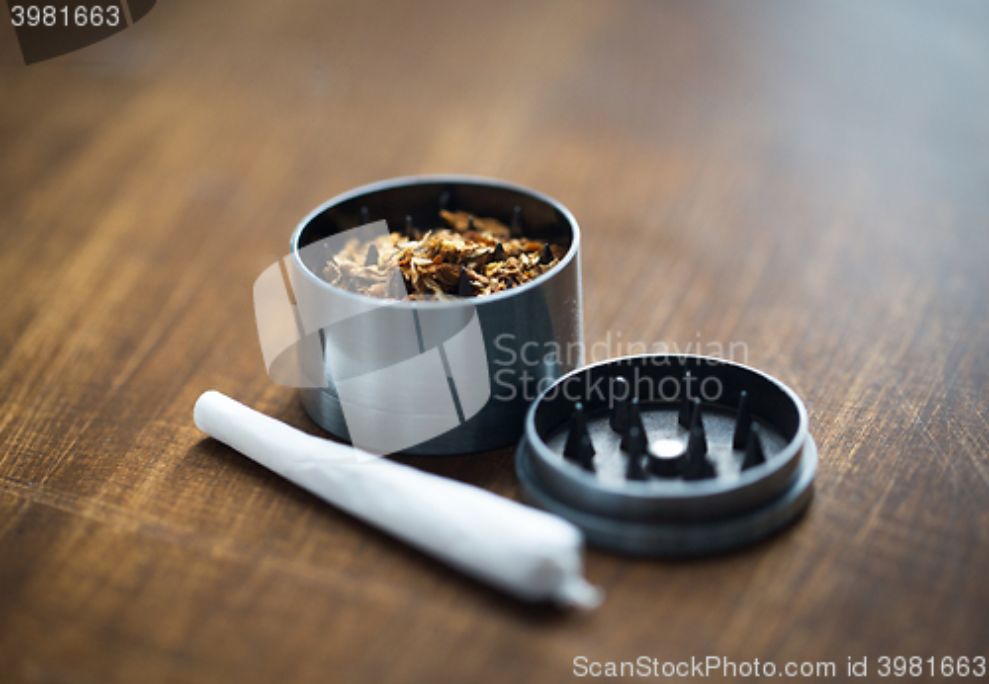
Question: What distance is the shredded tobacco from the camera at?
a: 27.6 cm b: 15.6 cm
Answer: a

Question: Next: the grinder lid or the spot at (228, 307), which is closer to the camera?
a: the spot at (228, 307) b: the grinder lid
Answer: b

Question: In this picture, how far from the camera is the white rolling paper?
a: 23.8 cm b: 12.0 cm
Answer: a

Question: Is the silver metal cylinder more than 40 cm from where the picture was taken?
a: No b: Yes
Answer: a

